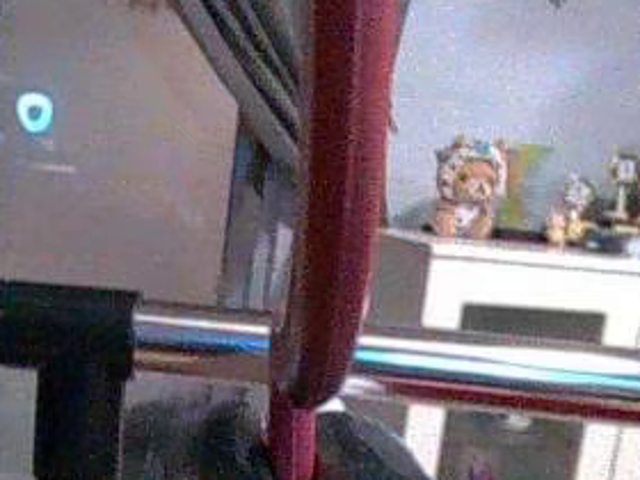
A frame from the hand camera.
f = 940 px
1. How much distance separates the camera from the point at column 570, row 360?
250 mm
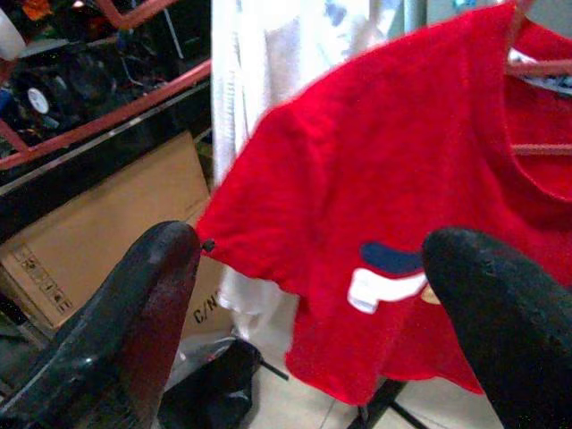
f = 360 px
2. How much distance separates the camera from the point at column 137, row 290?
68 mm
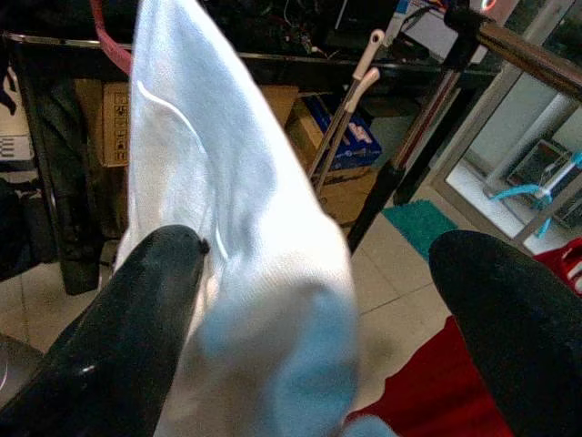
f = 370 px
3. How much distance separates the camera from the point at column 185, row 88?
102 mm
